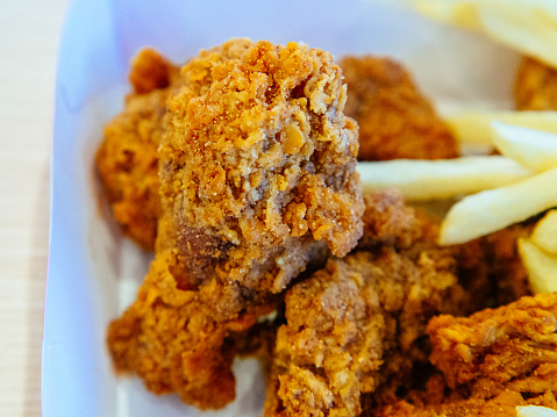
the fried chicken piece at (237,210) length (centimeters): 8.5
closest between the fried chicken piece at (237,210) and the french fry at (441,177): fried chicken piece
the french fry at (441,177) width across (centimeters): 1.1
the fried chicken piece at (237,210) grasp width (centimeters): 4.6
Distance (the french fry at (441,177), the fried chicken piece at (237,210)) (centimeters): 7.6
